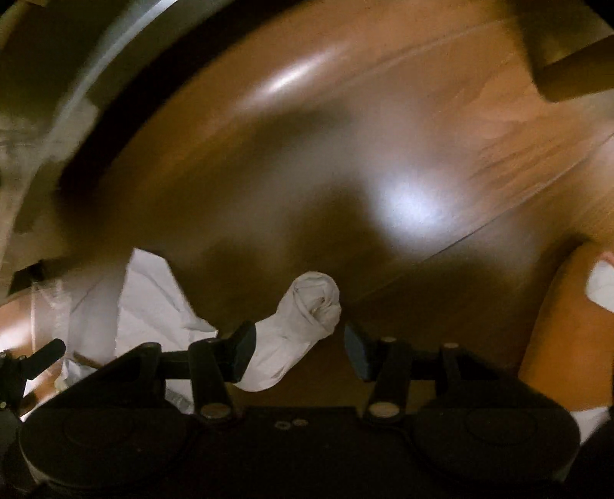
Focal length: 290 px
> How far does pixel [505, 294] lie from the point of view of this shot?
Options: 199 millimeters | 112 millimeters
199 millimeters
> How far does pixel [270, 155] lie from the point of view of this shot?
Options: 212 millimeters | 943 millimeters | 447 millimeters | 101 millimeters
212 millimeters
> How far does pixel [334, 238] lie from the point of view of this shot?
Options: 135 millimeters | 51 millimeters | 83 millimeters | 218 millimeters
218 millimeters
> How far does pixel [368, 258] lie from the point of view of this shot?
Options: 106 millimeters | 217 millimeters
217 millimeters
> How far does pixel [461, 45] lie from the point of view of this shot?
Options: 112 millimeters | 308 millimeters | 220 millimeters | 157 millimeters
157 millimeters
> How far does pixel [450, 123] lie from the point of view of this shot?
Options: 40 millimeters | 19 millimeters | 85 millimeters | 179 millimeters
179 millimeters
